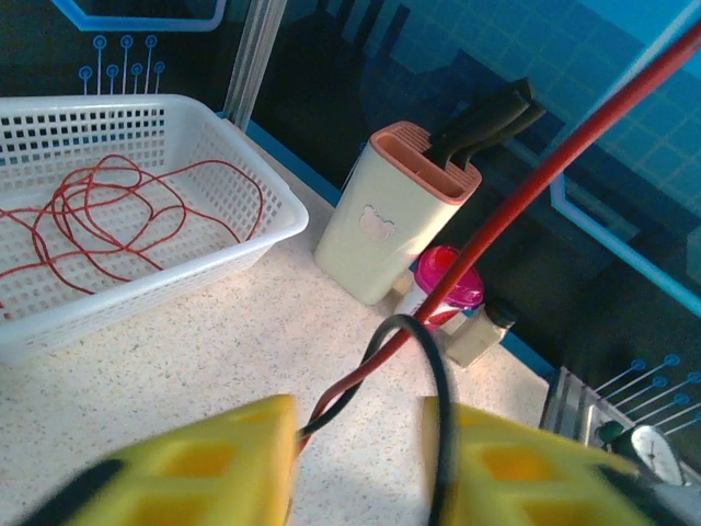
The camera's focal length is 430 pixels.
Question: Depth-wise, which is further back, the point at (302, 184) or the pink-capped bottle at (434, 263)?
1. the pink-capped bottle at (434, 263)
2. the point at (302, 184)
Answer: 2

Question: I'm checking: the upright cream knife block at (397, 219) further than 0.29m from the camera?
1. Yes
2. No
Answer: 1

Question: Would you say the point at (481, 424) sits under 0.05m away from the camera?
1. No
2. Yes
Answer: 1

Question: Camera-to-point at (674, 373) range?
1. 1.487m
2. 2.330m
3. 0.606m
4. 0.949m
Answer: 3

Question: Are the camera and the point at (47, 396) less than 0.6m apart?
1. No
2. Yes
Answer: 2

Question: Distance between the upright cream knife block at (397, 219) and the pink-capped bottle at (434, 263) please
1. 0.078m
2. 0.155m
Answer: 1

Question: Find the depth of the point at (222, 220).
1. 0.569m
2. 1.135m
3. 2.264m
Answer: 1

